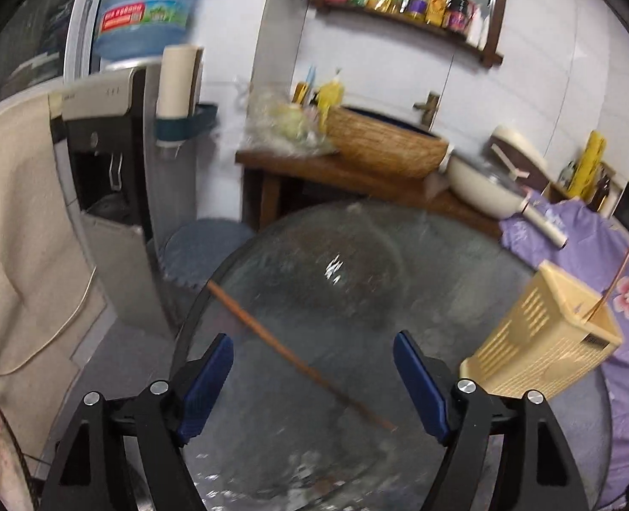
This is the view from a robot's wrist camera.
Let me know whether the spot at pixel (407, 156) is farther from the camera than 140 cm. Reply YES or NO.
NO.
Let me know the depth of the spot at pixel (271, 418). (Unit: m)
The depth is 0.186 m.
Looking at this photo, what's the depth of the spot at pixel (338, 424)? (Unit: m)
0.191 m from the camera.
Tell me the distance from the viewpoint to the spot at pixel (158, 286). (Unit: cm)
71.2 cm.
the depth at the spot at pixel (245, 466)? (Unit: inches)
Somewhere near 5.8 in.
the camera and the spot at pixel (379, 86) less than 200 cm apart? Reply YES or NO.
YES.
